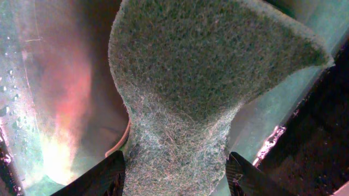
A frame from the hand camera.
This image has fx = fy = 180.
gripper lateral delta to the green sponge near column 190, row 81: 8 mm to the right
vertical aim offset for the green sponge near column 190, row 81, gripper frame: 46 mm up
